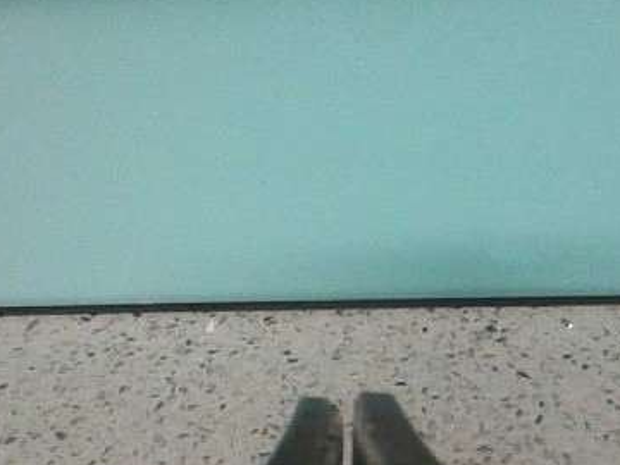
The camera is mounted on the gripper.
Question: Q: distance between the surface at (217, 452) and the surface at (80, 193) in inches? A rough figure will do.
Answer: Approximately 3 inches

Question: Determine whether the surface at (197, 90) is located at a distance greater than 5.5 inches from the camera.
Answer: Yes

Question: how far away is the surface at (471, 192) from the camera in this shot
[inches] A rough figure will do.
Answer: Approximately 7 inches

